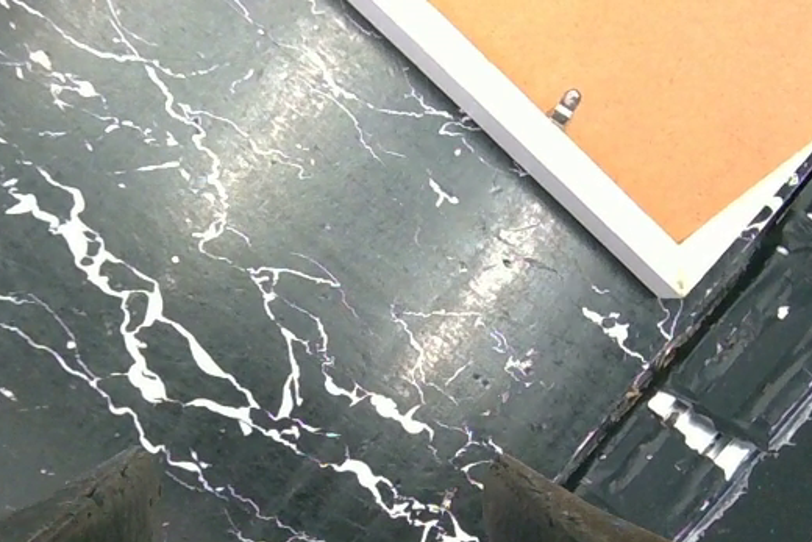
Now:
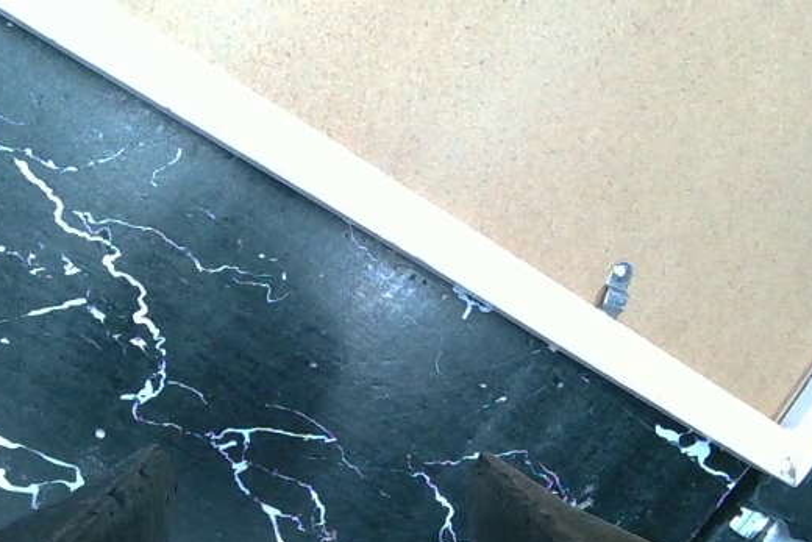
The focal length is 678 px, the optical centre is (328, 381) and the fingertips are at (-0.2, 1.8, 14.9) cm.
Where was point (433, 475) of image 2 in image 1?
[409, 323]
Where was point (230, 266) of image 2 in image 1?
[276, 150]
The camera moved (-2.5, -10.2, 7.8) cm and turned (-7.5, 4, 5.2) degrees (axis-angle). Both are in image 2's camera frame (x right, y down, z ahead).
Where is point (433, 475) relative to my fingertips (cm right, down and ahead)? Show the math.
In image 1: (409, 323)
Lens distortion: small
Without the rotation = (409, 323) rotated by (7.5, -4, -5.2) degrees = (353, 228)
Shift in y = 228 − 475 = -247 px
Pixels from centre = 228 − 381 = -153 px
Depth = (focal length × move down − pixels from centre × move ahead) / shift = (678 × (-10.2) − (-153) × 7.8) / (-247) = (-6915.6 − (-1193.4)) / (-247) = -5722.2 / (-247) = 23.2 cm
Right of the camera = (x − centre x) × depth / focal length = (433 − 328) × 23.2 / 678 = 3.6 cm
Down from the camera = (y − centre y) × depth / focal length = (475 − 381) × 23.2 / 678 = 3.2 cm
Offset = (right, down, depth) − fingertips = (3.6, 3.2, 23.2) − (-0.2, 1.8, 14.9) = (3.8, 1.4, 8.3) cm
Would the fingertips close on that exact spot? no
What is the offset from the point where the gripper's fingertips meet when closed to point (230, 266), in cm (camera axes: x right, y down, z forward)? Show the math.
In image 1: (276, 150)
Lens distortion: small
Without the rotation = (276, 150) rotated by (7.5, -4, -5.2) degrees = (197, 51)
Shift in y = 51 − 266 = -215 px
Pixels from centre = 51 − 381 = -330 px
Depth = (focal length × move down − pixels from centre × move ahead) / shift = (678 × (-10.2) − (-330) × 7.8) / (-215) = (-6915.6 − (-2574)) / (-215) = -4341.6 / (-215) = 20.2 cm
Right of the camera = (x − centre x) × depth / focal length = (230 − 328) × 20.2 / 678 = -2.9 cm
Down from the camera = (y − centre y) × depth / focal length = (266 − 381) × 20.2 / 678 = -3.4 cm
Offset = (right, down, depth) − fingertips = (-2.9, -3.4, 20.2) − (-0.2, 1.8, 14.9) = (-2.7, -5.2, 5.3) cm
Would the fingertips close on that exact spot? no
